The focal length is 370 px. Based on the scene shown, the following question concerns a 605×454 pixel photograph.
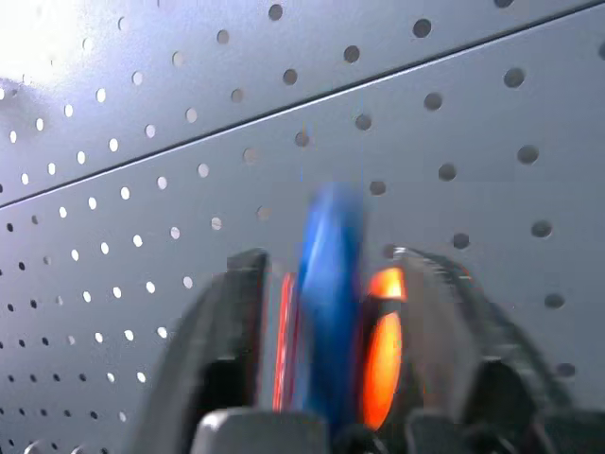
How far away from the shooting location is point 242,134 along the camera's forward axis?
0.519ft

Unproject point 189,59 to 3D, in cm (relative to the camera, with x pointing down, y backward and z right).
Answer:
(-7.5, -16.2, -4.9)

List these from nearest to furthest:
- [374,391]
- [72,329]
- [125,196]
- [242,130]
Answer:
[374,391], [242,130], [125,196], [72,329]

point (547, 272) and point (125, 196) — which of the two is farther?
point (125, 196)

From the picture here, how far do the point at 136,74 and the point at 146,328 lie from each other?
12.5 cm

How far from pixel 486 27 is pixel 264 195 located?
99 millimetres

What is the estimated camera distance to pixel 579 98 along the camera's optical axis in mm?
112

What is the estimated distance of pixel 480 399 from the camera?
0.067 meters

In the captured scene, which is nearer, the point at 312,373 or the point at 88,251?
the point at 312,373

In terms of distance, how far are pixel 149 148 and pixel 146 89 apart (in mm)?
27

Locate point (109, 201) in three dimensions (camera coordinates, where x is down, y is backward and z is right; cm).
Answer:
(-1.4, -19.0, -9.9)

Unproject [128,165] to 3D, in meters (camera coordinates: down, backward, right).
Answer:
(-0.032, -0.183, -0.086)

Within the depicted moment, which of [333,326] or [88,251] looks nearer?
[333,326]

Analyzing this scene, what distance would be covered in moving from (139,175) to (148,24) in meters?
0.069

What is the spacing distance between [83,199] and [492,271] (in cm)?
19.7

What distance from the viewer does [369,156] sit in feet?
0.459

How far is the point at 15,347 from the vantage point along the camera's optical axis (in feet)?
0.781

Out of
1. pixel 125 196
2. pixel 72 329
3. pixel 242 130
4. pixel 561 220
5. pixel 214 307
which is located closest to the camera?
pixel 214 307

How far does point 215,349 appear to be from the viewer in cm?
6.6

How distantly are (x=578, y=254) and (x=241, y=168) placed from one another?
0.418ft

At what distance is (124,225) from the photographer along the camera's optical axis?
0.618 ft

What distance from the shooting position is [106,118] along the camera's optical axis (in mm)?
185

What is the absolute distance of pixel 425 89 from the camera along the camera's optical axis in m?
0.128
